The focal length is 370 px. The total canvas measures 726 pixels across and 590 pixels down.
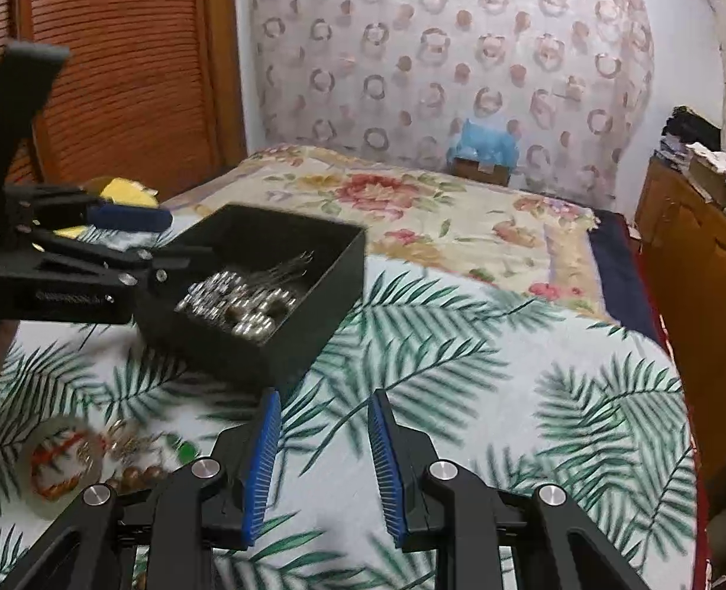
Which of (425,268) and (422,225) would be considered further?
(422,225)

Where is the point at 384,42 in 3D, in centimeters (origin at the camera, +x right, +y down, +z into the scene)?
(15.8, -138.3, 164.8)

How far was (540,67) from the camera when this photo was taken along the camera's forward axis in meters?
1.47

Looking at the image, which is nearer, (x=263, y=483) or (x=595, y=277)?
(x=263, y=483)

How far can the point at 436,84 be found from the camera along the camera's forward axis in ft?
5.65

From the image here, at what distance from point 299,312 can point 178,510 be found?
0.14m

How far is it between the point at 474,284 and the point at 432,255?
57.6cm

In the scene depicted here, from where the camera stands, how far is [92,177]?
2.557 feet

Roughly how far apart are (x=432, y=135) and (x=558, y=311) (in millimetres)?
1889

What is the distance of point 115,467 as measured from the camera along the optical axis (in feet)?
0.51

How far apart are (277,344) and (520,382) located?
155 millimetres

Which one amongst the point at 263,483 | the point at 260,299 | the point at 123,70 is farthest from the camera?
the point at 123,70

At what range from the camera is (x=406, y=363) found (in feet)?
0.75

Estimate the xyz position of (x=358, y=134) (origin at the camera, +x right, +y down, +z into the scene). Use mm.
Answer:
(-11, -953, 2024)

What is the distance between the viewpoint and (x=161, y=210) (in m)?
0.21

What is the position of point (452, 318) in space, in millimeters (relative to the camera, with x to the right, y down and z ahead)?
(67, 17, 264)

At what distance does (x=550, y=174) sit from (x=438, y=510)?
2101mm

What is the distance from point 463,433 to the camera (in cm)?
18.9

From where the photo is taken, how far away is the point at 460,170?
173.1cm

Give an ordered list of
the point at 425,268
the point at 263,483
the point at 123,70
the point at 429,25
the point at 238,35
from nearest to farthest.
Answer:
the point at 263,483, the point at 425,268, the point at 123,70, the point at 429,25, the point at 238,35

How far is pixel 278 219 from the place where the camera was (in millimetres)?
274

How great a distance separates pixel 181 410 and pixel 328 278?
0.394 feet
